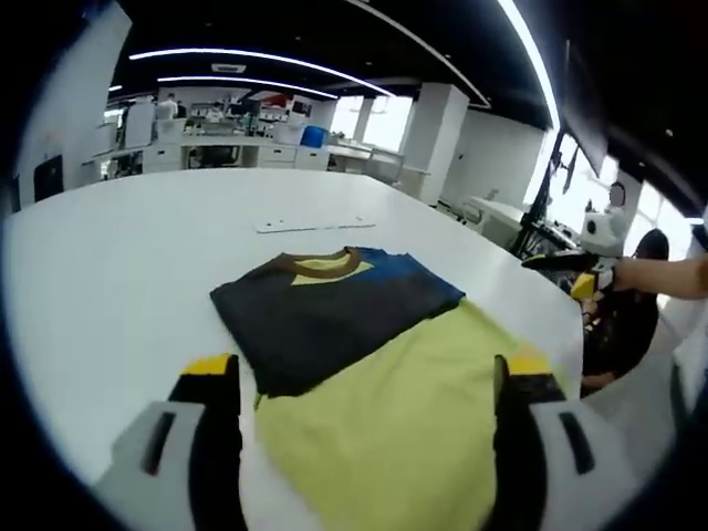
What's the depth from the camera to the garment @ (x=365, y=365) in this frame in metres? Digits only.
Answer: 0.21
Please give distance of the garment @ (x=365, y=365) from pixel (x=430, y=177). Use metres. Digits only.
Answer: 4.53
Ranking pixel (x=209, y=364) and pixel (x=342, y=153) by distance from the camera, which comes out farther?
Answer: pixel (x=342, y=153)
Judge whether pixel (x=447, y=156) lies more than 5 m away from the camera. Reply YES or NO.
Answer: NO
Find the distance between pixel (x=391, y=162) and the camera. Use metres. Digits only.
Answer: 2.66
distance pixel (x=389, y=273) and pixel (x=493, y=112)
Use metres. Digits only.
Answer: 5.41
